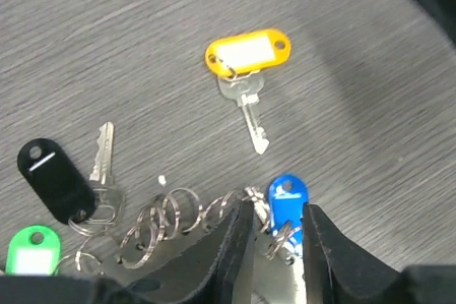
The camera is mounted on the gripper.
Imagine showing someone this image flipped left-to-right; which object would they see farther left, the green tag at pixel (36, 246) or the blue tag at pixel (288, 190)?
the blue tag
Which gripper side, right or left, should face the green tag at pixel (36, 246) for a sideways push, as the camera sees it?
left
Using screen coordinates where y increases downward, is the dy needed to move a cursor from the blue tag at pixel (288, 190) to the green tag at pixel (36, 246) negative or positive?
positive
